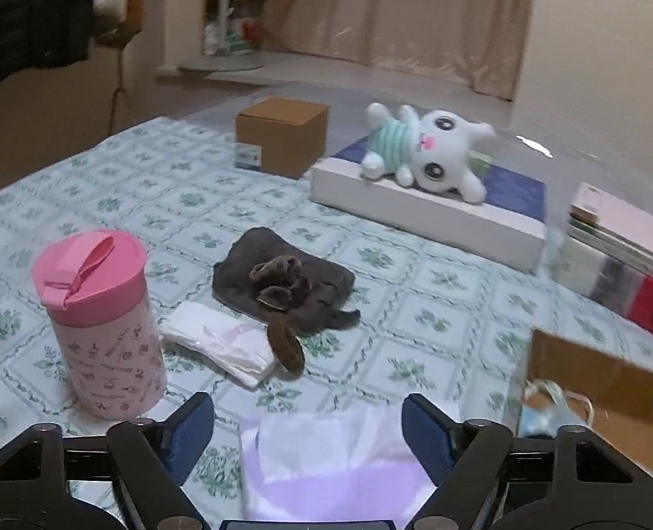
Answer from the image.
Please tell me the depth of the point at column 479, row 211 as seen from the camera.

57.4 centimeters

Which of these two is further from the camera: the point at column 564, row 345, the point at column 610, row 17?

the point at column 610, row 17

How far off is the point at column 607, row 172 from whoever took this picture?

111.6 centimeters

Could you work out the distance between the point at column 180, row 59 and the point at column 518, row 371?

194.7 centimeters

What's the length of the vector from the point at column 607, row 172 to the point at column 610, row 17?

49.0 centimeters

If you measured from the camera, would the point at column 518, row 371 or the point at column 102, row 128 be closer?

the point at column 518, row 371

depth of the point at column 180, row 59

177.9 centimeters

